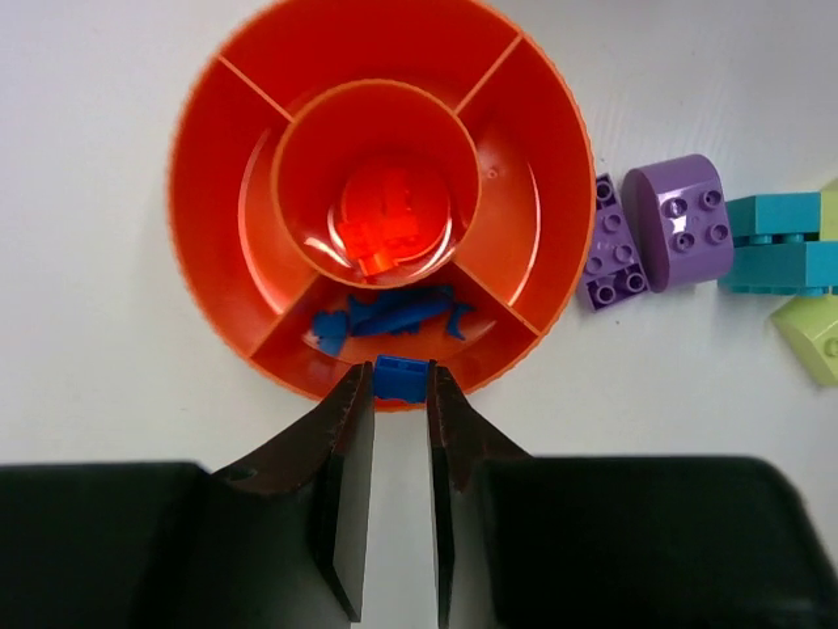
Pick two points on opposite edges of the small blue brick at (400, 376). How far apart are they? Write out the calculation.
Physical span: about 1.4 cm
Endpoints: (398, 400), (402, 357)
Apparent span = sqrt((402 - 398)^2 + (400 - 357)^2) = 43 px
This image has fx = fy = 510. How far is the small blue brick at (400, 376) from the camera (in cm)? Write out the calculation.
Depth = focal length * physical span / apparent span = 510 * 1.4 / 43 = 16.6 cm
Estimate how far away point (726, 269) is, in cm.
24.2
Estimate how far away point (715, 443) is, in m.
0.281
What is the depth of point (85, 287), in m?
0.266
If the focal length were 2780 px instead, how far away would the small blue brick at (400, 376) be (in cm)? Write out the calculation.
Depth = focal length * physical span / apparent span = 2780 * 1.4 / 43 = 90.5 cm
